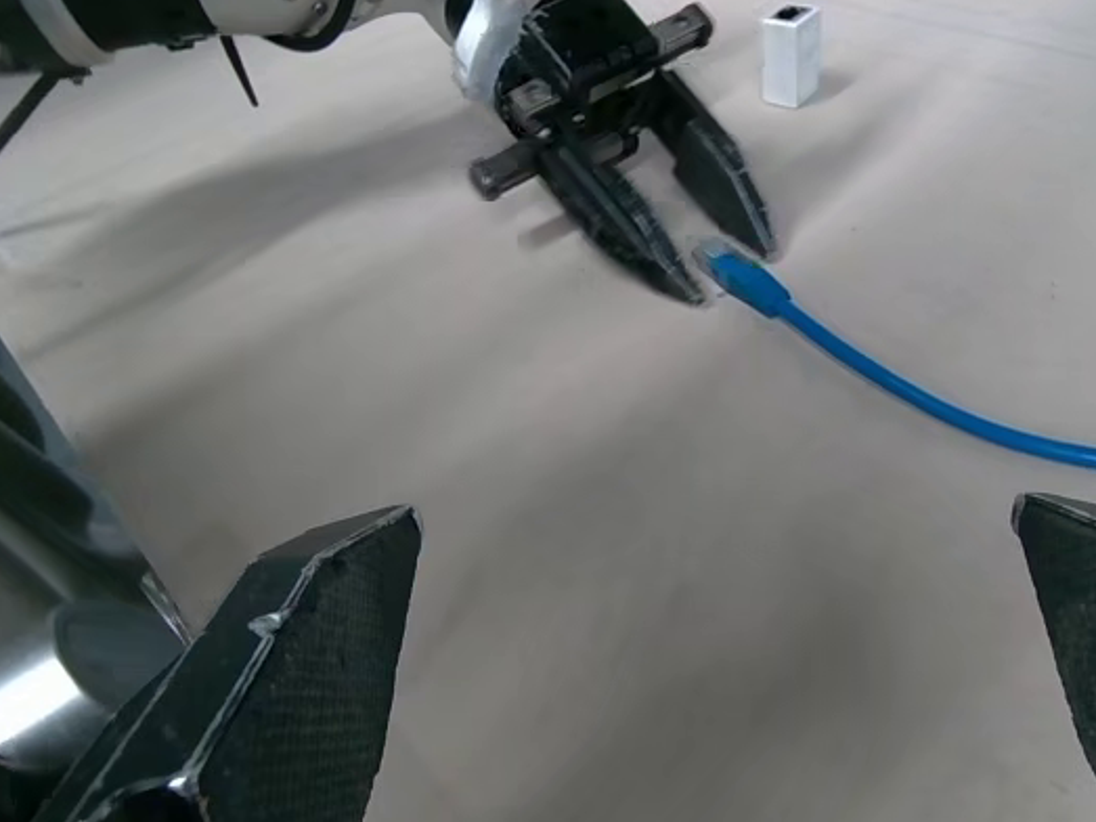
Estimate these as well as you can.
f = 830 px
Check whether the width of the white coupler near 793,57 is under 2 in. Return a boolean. True
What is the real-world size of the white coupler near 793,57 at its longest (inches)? 1.6 in.
